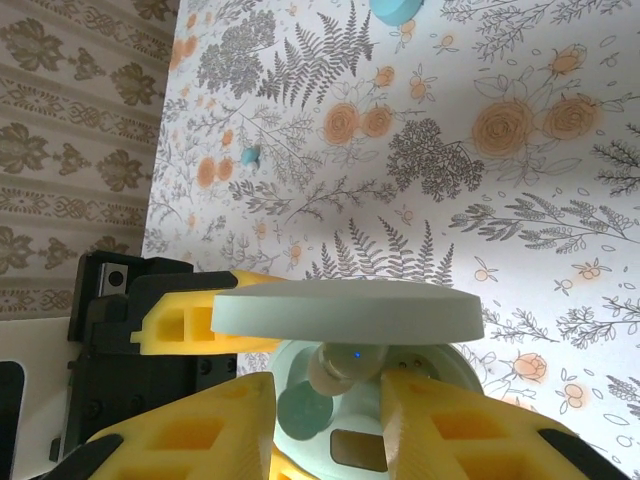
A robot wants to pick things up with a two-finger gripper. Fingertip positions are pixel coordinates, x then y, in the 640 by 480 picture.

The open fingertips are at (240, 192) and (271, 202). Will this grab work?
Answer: No

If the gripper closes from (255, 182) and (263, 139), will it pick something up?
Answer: No

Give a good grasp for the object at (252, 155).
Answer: [[236, 166], [272, 150]]

